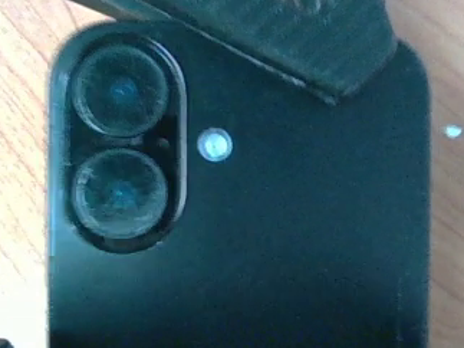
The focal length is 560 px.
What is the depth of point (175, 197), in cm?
9.4
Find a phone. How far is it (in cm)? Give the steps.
Position in the image: (237, 217)
Edge pixels: (49, 273), (427, 273)
Size in pixels = 427 - 49 = 378 px
Actual size ~ 6.5 cm
Distance = focal length * actual size / size in pixels = 560 * 6.5 / 378 = 9.6 cm
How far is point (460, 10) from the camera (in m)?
0.18
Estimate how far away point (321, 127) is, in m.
0.10
